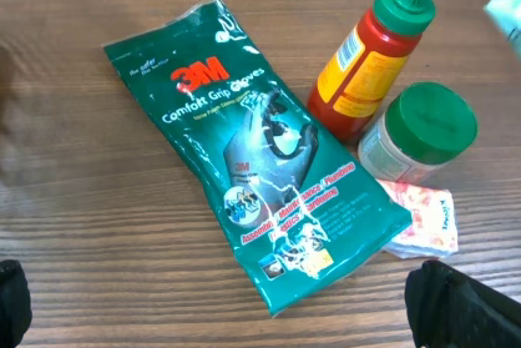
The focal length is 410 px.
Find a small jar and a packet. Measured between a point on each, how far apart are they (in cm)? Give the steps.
Small jar: at (424, 131), depth ≈ 30.8 cm
Packet: at (307, 213), depth ≈ 32.2 cm
Difference across the image ≈ 10.9 cm
Depth difference = 32.2 - 30.8 = 1.4 cm
Distance = √(difference across the image² + depth difference²) = √(10.9² + 1.4²) = 11.0 cm
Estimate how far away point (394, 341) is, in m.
0.311
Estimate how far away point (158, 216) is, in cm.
33.7
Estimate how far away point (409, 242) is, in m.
0.325
